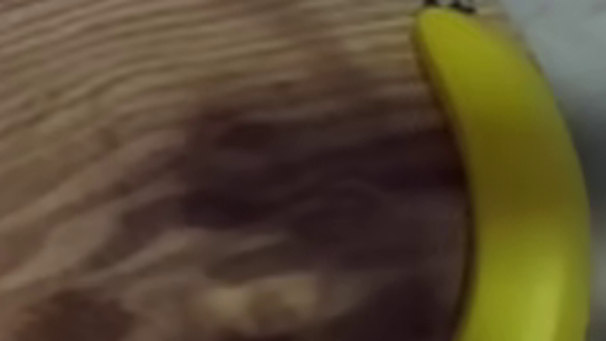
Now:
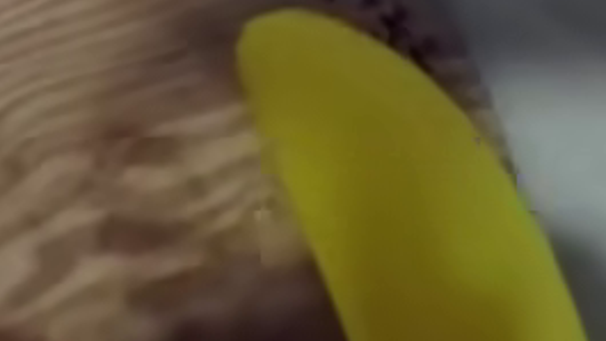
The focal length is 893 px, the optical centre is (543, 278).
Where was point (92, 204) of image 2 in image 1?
[182, 179]
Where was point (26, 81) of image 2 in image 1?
[131, 60]
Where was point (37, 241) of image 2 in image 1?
[124, 208]
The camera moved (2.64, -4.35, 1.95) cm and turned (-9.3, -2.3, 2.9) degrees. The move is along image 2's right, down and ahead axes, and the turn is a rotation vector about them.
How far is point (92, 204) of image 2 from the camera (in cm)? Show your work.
In image 1: (182, 179)
Lens distortion: too large to triangulate
Estimated depth ≈ 22.4 cm
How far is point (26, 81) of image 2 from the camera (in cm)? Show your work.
In image 1: (131, 60)
Lens distortion: too large to triangulate
Estimated depth ≈ 21.9 cm
